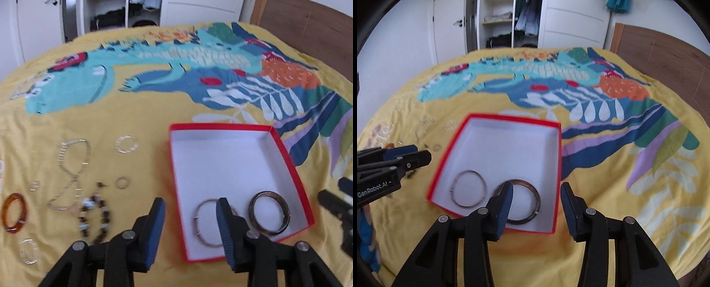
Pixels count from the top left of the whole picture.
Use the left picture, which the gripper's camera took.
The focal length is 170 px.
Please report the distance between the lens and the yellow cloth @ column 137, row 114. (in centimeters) Around 34.7 centimeters.
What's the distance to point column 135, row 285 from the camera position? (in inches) About 5.8 inches from the camera.
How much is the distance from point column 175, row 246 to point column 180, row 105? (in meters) Close to 0.280 meters.
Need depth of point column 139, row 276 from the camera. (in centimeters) Roughly 15.7 centimeters from the viewpoint.
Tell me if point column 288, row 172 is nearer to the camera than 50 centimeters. yes
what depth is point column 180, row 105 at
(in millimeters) 370 millimeters from the camera.
